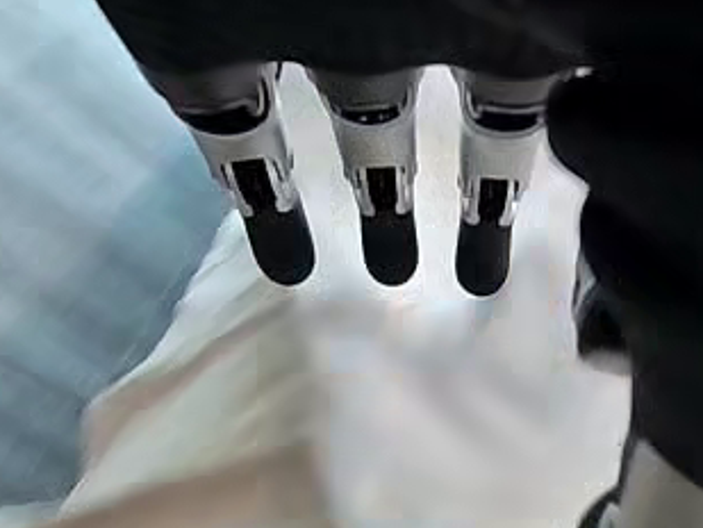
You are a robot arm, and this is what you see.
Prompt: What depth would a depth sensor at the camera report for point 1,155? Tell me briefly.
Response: Point 1,155 sits 73.7 cm from the camera.

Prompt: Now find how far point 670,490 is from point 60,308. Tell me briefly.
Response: The actual distance between point 60,308 and point 670,490 is close to 70.7 cm.

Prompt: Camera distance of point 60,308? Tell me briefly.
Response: The camera is separated from point 60,308 by 70.6 cm.

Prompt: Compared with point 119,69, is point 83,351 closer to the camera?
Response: Yes.

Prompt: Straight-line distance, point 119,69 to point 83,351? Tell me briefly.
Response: The actual distance between point 119,69 and point 83,351 is close to 34.8 cm.

